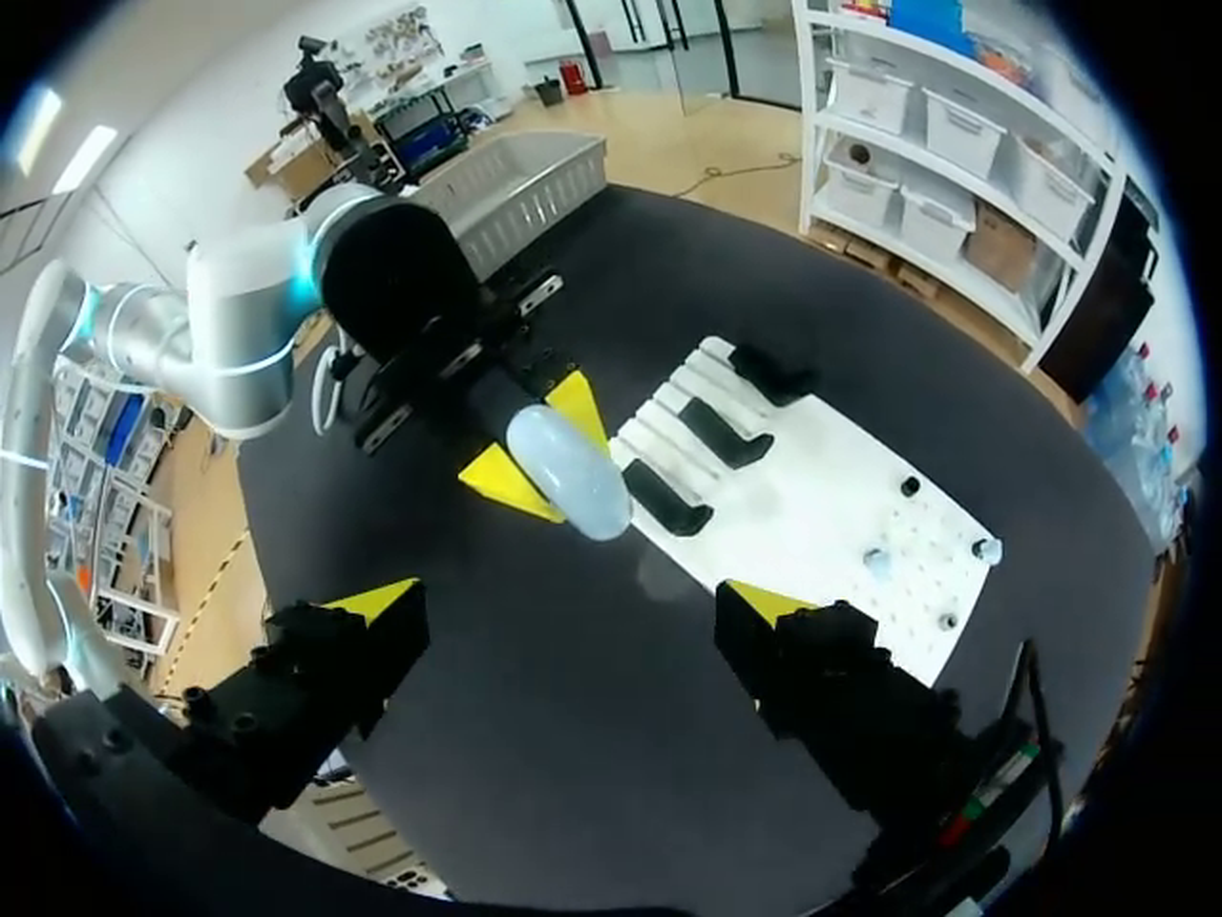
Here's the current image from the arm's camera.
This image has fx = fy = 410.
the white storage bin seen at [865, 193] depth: 98.0 centimetres
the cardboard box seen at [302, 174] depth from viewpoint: 177.4 centimetres
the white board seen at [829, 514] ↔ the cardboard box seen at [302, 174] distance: 324.0 centimetres
